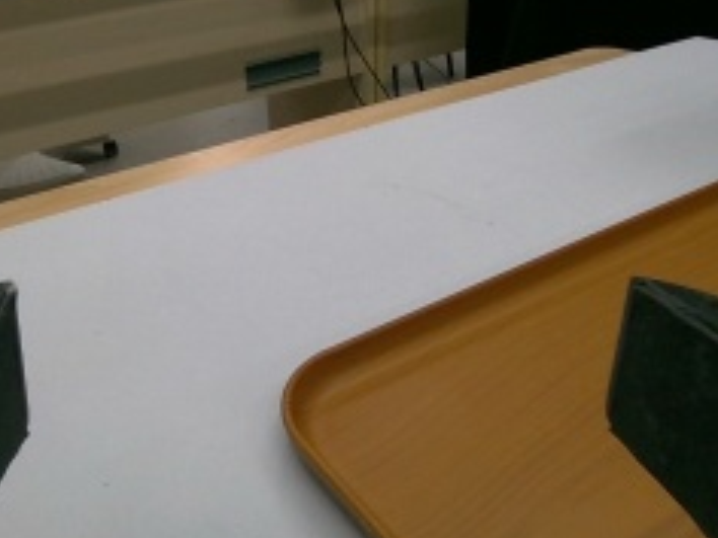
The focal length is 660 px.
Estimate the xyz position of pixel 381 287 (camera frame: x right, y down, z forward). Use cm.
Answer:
(0.9, 0.8, 30.9)

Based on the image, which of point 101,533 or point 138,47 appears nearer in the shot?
point 101,533

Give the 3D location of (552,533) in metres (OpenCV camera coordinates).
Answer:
(0.052, 0.074, 0.195)

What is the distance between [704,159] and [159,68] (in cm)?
120.7

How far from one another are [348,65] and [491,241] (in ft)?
4.61

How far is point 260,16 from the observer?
1.47 metres

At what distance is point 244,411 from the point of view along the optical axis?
236 millimetres

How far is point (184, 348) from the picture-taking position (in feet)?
0.88

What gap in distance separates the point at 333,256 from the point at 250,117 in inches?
80.19

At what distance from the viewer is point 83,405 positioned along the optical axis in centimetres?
23.7

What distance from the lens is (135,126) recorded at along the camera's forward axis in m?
1.42

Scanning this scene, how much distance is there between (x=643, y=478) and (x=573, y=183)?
0.741ft

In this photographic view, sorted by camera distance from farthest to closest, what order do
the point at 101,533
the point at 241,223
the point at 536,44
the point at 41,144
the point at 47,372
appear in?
the point at 536,44, the point at 41,144, the point at 241,223, the point at 47,372, the point at 101,533

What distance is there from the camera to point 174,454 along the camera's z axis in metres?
0.22

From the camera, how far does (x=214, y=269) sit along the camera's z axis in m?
0.32

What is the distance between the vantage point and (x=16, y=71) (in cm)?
121.3

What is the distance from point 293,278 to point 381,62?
4.851 feet

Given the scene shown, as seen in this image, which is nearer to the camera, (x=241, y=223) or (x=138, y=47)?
(x=241, y=223)

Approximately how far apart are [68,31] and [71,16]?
30 millimetres

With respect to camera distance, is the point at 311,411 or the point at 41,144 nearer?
the point at 311,411

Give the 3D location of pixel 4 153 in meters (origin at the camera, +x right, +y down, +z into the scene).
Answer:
(-0.733, -0.241, 1.267)

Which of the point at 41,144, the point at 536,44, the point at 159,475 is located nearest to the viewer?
the point at 159,475

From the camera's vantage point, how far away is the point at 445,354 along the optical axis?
10.34 inches
